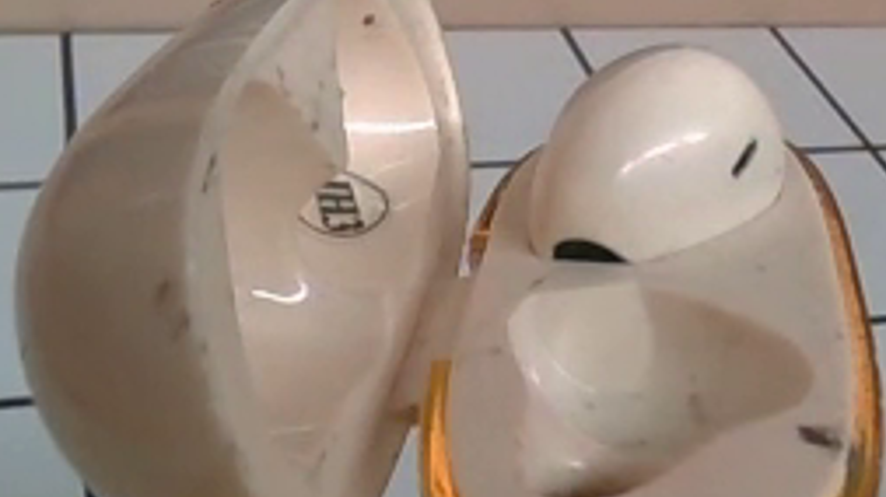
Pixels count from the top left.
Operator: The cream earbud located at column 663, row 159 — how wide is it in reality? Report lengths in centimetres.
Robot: I'd estimate 1.5 cm.
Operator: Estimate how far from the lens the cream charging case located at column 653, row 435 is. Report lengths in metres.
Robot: About 0.074 m from the camera.
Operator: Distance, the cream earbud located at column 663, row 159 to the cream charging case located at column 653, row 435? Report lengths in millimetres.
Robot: Close to 17 mm.
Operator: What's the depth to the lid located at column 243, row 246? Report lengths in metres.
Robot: I'd say 0.082 m.
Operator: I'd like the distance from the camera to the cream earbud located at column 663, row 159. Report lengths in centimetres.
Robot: Approximately 8.2 cm.
